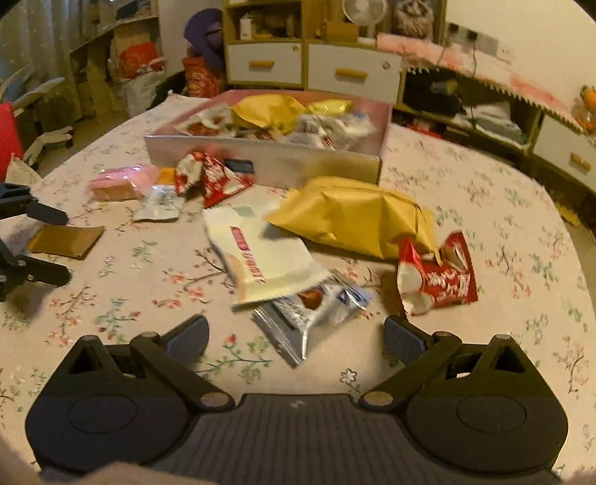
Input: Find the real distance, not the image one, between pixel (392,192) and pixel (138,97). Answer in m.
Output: Looks like 1.763 metres.
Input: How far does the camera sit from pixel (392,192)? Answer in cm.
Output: I'd estimate 17.2 centimetres.
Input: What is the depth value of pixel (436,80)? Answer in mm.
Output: About 740 millimetres.
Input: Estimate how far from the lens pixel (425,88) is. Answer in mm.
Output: About 780 millimetres.
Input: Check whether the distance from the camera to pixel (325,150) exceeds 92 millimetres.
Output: Yes
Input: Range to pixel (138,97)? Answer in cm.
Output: About 128.6 centimetres.
